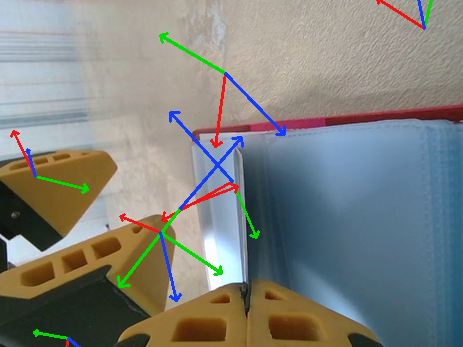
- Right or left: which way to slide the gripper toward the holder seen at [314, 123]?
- The holder seen at [314, 123]? right.
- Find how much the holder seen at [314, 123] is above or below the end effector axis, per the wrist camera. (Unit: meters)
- 0.043 metres up relative to the gripper axis.
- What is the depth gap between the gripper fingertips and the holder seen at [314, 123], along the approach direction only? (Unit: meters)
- 0.030 metres or so.
